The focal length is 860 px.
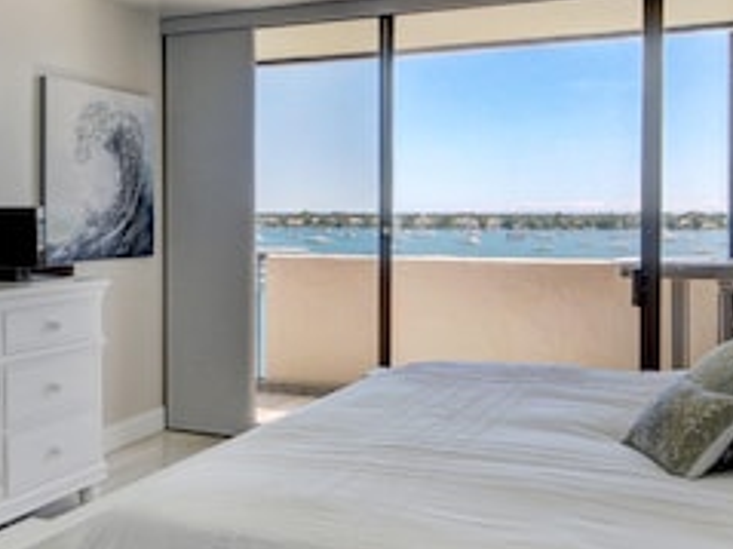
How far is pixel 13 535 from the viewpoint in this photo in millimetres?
1782

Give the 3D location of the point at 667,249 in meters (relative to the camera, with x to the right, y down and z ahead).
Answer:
(1.44, -0.14, 4.22)

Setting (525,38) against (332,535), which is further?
(525,38)

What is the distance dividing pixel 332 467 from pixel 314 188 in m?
3.49

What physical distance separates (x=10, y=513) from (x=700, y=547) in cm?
277

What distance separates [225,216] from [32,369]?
1702mm

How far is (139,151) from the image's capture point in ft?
15.6

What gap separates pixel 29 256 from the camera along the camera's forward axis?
366 centimetres

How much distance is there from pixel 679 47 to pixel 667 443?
2.75 meters

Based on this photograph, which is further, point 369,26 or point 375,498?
point 369,26

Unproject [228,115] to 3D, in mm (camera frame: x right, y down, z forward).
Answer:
(-803, -940, 4855)

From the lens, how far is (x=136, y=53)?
4750mm

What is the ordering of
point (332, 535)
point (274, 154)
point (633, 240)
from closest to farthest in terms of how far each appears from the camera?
point (332, 535), point (633, 240), point (274, 154)

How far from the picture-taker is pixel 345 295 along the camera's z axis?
19.3 ft

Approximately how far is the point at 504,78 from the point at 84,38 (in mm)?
2424

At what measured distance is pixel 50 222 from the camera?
13.7 ft

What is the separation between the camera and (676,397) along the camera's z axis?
218 cm

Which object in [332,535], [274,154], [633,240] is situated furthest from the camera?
[274,154]

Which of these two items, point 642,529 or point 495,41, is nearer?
point 642,529

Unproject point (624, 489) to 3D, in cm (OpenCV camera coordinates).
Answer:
(52, 43, 185)

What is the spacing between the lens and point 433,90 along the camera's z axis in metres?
4.99

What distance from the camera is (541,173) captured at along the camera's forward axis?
16.8ft

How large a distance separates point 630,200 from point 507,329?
166 cm
